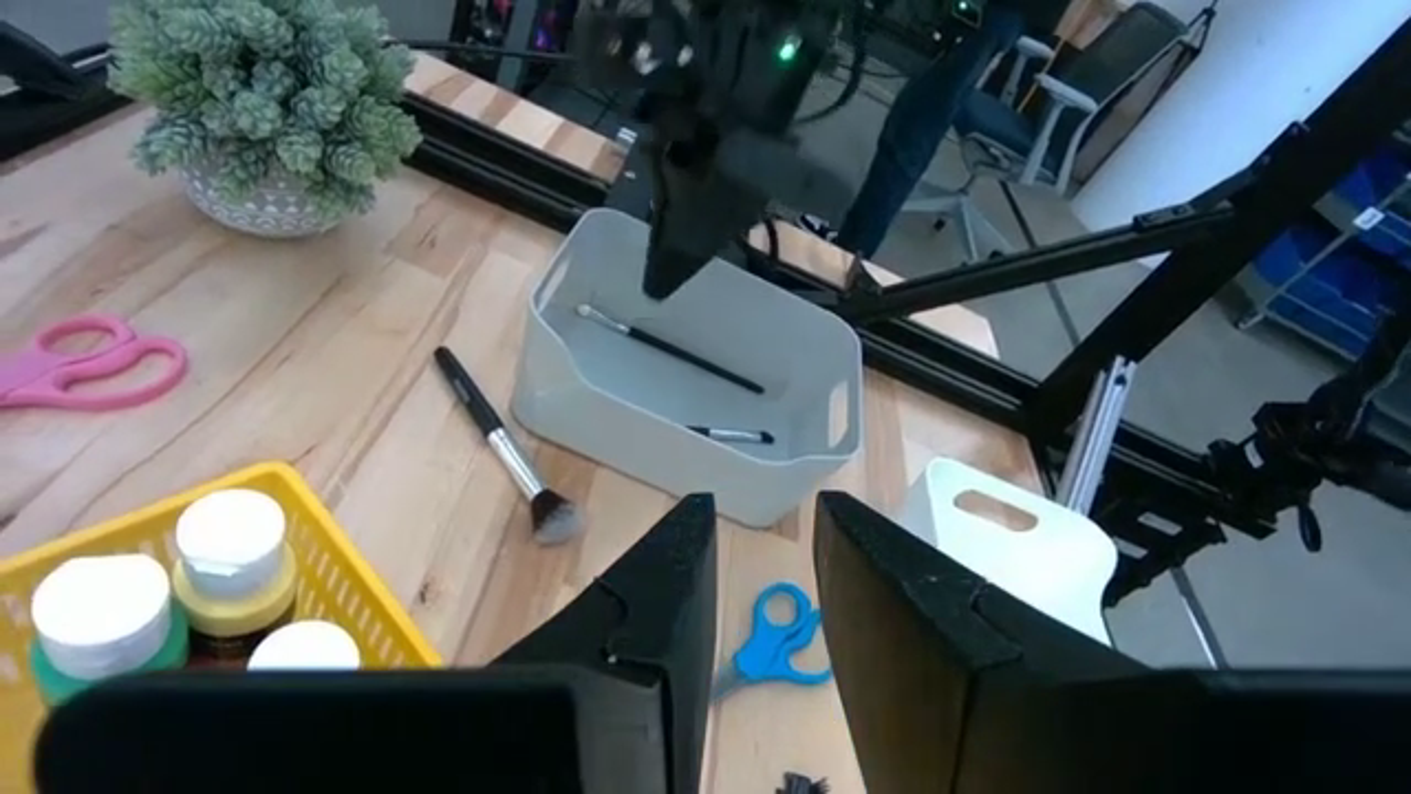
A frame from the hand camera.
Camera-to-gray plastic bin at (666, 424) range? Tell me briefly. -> That's 38.1 cm.
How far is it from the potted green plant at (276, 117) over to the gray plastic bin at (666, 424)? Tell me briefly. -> Approximately 24.2 cm.
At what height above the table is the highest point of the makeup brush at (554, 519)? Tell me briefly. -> Its top is 1.6 cm up.
